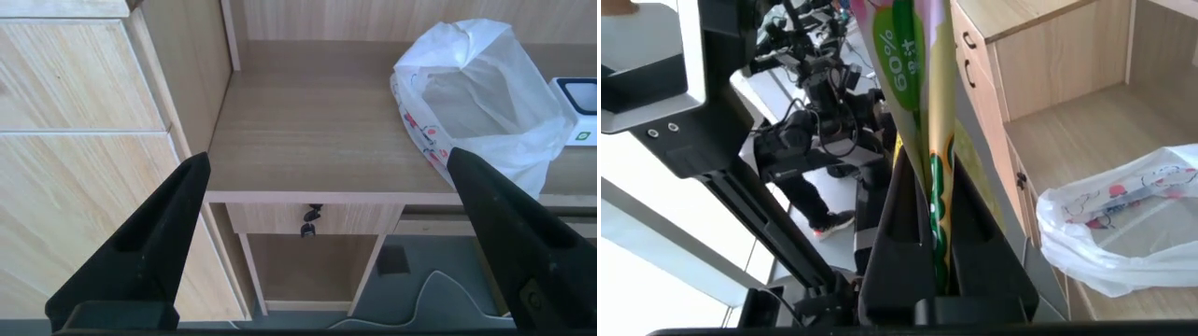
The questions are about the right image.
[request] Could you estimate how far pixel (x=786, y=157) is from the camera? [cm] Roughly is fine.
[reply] Around 71 cm.
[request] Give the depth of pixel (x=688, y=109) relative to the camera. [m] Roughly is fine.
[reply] Around 0.24 m.
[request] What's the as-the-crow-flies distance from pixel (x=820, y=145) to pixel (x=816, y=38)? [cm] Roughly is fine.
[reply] It comes to 153 cm.
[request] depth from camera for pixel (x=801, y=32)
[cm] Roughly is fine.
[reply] The camera is 181 cm from pixel (x=801, y=32).
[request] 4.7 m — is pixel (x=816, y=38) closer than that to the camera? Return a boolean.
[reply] true
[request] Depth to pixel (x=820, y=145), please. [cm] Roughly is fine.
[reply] 69 cm.
